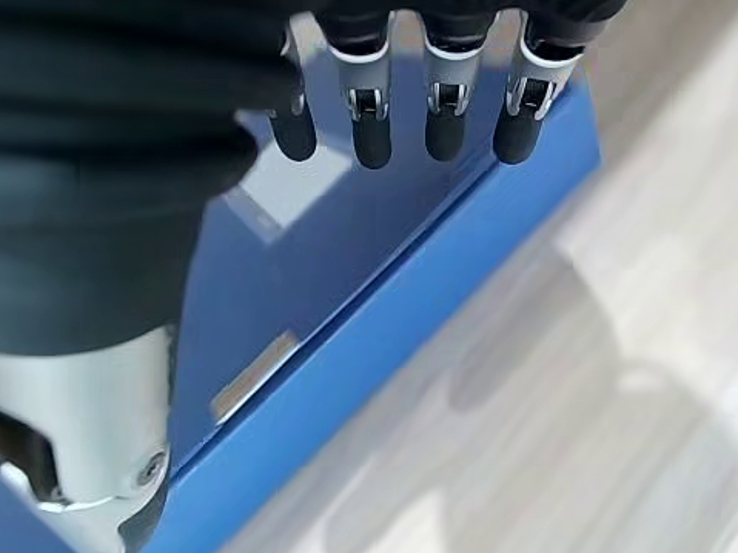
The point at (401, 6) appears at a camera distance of 81 millimeters.
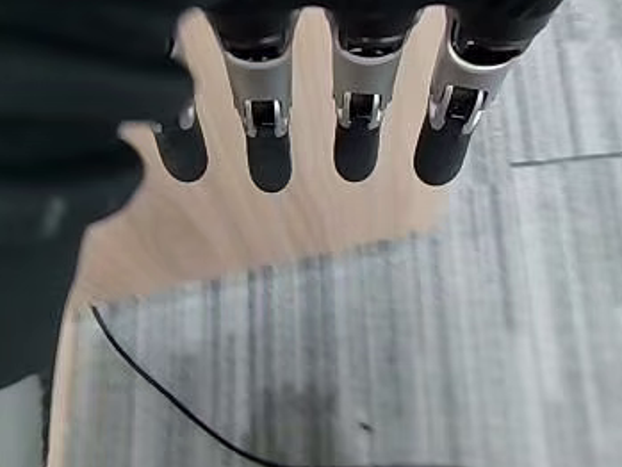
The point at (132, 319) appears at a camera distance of 608 millimeters.
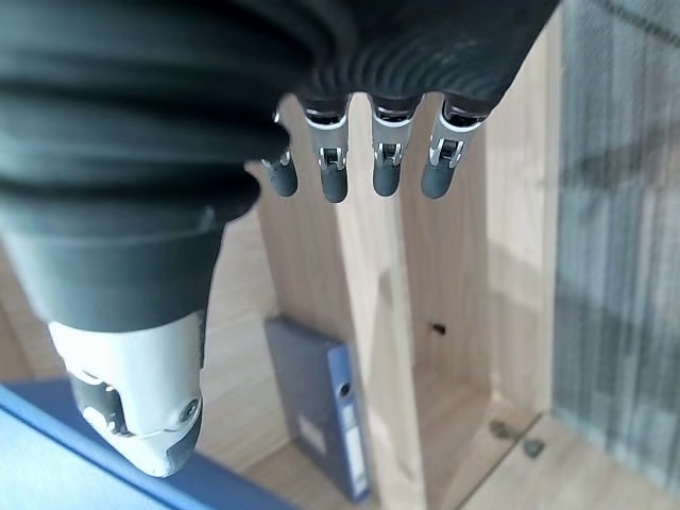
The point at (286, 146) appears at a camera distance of 72 millimeters.
